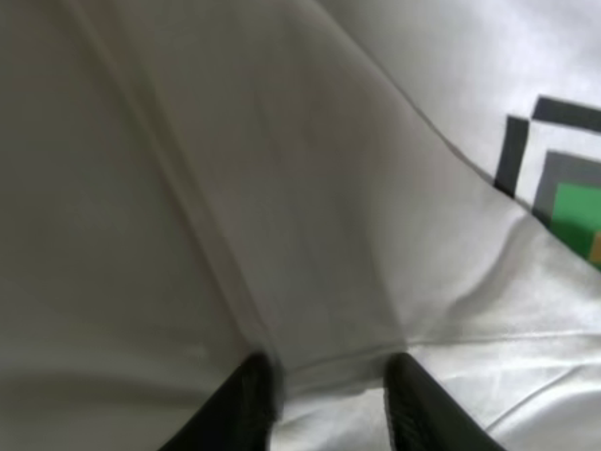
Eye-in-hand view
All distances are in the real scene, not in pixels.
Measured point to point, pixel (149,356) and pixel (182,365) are 0.7 centimetres apart.
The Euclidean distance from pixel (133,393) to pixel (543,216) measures 10.2 centimetres.
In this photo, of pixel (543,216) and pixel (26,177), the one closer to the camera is pixel (26,177).
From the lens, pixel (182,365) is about 9.2 centimetres away.
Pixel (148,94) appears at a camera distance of 8.1 centimetres.
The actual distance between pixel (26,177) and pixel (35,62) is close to 2.0 centimetres.
